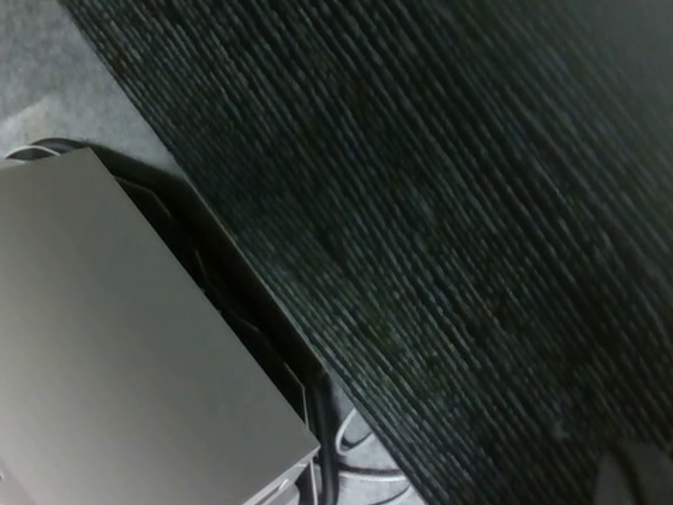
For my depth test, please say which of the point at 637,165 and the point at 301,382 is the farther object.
point at 301,382
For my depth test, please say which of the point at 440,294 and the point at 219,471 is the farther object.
point at 219,471
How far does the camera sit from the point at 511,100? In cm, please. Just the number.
39
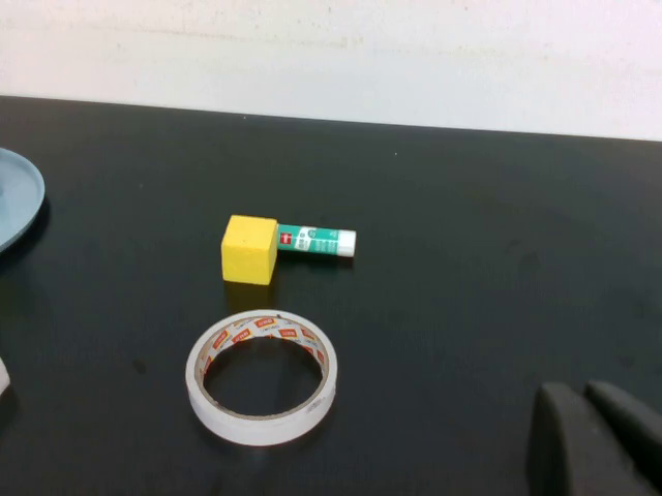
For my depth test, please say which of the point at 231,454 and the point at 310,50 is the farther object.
point at 310,50
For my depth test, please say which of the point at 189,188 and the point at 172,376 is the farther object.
point at 189,188
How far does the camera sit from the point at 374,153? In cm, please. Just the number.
65
